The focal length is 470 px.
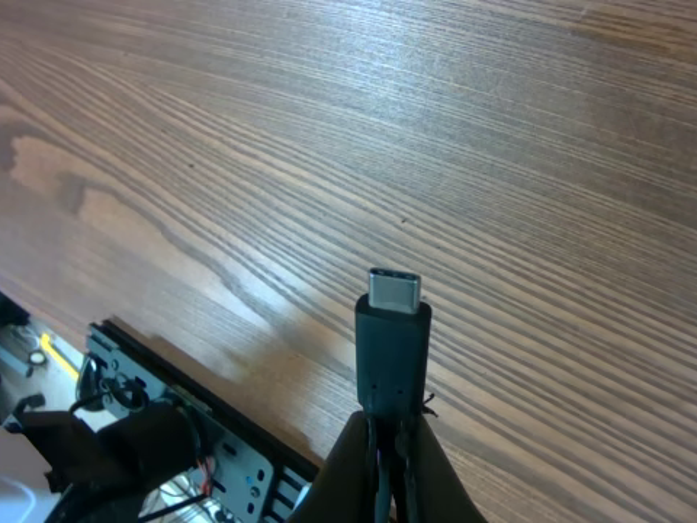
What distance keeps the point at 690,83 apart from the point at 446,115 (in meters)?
0.132

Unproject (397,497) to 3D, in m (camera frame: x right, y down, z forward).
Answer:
(0.009, 0.043, 0.085)

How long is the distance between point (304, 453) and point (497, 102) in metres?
0.302

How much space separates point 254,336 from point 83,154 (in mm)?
255

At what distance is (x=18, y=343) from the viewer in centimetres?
238.8

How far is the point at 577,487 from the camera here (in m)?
0.280

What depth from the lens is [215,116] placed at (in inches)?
15.19

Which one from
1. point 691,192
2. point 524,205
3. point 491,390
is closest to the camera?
point 691,192

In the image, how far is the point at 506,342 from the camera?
11.44 inches

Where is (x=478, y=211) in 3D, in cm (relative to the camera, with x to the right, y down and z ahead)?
(8.2, -3.1, 28.9)

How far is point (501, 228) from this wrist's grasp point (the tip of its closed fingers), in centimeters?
21.5

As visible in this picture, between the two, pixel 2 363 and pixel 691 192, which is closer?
pixel 691 192

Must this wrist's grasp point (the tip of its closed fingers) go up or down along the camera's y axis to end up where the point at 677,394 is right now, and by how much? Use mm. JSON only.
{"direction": "down", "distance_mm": 40}

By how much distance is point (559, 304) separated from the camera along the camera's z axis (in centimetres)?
27.1

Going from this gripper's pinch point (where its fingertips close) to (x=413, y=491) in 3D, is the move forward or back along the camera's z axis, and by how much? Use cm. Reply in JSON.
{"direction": "back", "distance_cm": 3.2}

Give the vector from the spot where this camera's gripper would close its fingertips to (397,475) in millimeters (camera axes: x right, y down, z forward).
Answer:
(1, 5, -9)

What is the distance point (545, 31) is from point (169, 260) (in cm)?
34.8

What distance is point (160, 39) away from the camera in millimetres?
405

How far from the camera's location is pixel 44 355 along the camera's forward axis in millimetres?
2288

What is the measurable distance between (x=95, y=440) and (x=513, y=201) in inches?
12.96

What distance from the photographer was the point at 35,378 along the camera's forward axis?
92.78 inches

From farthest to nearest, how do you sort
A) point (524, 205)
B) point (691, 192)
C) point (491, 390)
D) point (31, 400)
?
point (31, 400)
point (491, 390)
point (524, 205)
point (691, 192)

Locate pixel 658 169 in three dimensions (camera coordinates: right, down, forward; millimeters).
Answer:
(166, -49, 237)

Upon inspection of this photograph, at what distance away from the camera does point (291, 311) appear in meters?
0.373

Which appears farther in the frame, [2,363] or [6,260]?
[2,363]

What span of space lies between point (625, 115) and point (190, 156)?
0.324 metres

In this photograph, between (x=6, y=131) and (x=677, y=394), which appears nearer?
(x=677, y=394)
